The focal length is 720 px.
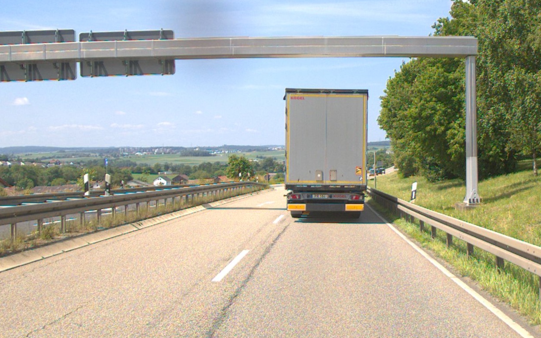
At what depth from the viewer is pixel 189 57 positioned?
28915 millimetres

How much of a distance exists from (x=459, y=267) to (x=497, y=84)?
2085 cm

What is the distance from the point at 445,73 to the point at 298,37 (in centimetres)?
1913

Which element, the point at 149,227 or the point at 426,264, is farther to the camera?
the point at 149,227

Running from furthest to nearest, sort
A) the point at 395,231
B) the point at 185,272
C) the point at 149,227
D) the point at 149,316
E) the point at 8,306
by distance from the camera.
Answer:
the point at 149,227 → the point at 395,231 → the point at 185,272 → the point at 8,306 → the point at 149,316

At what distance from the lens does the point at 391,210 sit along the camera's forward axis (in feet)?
86.3

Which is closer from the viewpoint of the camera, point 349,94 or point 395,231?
point 395,231

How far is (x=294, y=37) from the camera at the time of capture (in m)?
28.7

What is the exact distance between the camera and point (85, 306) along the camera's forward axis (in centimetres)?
865

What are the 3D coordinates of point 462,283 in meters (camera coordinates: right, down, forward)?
(2.74, 1.56, 10.09)

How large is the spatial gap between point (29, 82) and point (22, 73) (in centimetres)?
49

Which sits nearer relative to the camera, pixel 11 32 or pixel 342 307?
pixel 342 307

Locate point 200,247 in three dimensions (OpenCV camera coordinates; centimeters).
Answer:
(-146, 157, 1517)

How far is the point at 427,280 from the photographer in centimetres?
1045

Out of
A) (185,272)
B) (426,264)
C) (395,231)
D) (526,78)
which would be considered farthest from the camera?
(526,78)

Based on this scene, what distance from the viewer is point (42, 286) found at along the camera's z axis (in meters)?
10.2

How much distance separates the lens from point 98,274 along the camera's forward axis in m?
11.3

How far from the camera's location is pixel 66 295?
940 centimetres

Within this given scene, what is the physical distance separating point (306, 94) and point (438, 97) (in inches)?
1014

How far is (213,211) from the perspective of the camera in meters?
29.2

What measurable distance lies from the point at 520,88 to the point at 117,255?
21.5 m

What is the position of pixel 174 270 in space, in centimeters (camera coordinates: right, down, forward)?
(-152, 155, 1164)

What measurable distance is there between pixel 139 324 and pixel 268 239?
9.43m
